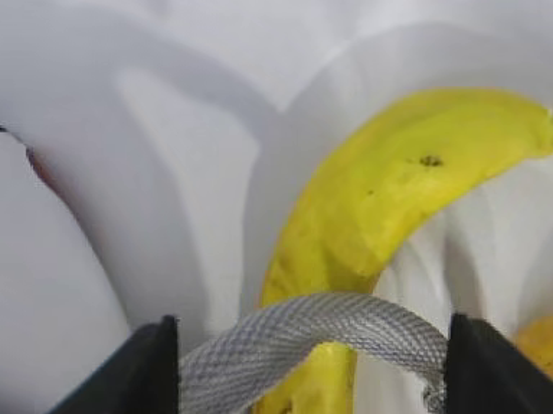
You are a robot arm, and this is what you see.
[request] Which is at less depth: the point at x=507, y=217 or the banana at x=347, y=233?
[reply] banana at x=347, y=233
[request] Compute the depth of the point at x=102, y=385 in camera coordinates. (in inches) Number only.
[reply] 3.7
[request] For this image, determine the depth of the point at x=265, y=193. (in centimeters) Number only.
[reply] 23.8
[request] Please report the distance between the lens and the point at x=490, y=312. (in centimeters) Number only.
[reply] 22.1
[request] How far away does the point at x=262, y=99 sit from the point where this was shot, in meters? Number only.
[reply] 0.235
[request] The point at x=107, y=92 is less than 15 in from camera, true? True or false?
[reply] true
